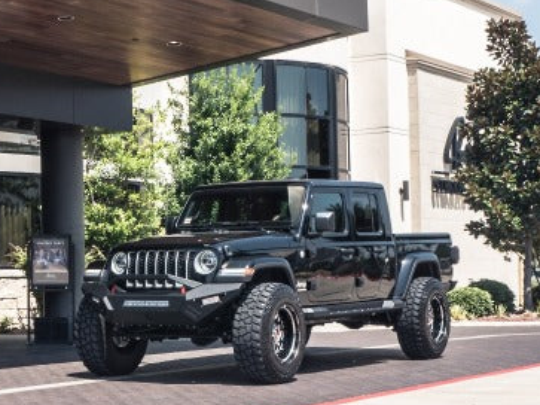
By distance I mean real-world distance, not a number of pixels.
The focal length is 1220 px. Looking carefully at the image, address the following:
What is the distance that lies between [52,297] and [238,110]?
8154 millimetres

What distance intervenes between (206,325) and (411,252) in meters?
3.75

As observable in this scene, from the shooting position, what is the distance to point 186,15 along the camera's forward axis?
16300 mm

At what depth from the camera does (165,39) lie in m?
17.8

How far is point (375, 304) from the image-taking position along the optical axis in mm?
14494

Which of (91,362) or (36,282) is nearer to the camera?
(91,362)

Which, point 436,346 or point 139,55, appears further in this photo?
point 139,55

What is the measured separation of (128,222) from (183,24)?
9.11m

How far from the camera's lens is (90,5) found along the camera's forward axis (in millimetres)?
15418

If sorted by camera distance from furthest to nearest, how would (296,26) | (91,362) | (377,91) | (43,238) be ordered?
(377,91) > (43,238) > (296,26) > (91,362)

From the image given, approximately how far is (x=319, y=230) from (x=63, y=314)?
29.8 ft

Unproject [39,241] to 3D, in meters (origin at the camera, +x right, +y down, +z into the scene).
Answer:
(-3.88, 0.66, 20.38)

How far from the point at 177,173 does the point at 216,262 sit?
596 inches

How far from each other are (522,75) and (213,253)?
18.7 meters

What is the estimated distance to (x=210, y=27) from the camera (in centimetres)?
1711

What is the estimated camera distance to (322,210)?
13939mm

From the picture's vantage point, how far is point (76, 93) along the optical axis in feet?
67.9

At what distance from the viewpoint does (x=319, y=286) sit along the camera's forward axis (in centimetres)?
1353

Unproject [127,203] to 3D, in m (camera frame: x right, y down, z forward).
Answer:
(-3.05, 0.01, 26.01)

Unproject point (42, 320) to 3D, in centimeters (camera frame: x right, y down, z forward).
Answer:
(-393, 204, 2089)

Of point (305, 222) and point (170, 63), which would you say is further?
point (170, 63)

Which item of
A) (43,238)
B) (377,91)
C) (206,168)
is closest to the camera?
(43,238)

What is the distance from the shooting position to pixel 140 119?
2770 centimetres
